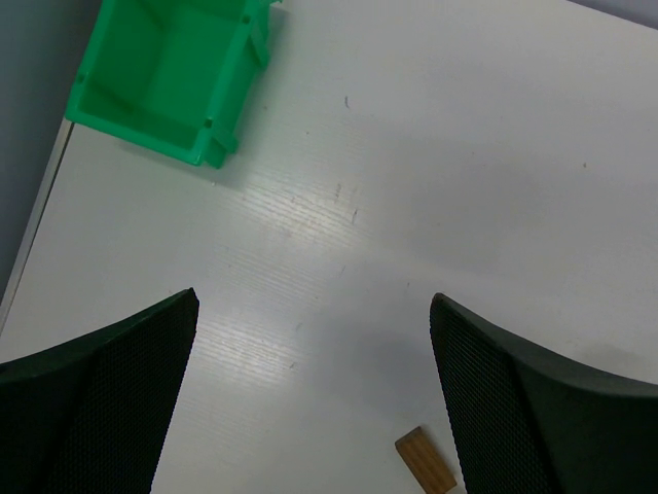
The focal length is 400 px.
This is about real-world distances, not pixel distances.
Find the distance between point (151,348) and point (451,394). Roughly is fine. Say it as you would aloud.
Eighty-eight millimetres.
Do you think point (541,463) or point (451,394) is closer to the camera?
Point (541,463).
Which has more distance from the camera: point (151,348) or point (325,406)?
Point (325,406).
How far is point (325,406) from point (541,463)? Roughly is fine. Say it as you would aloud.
Three hundred forty-four millimetres.
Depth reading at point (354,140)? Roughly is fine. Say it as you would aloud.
Three hundred ninety-four millimetres.
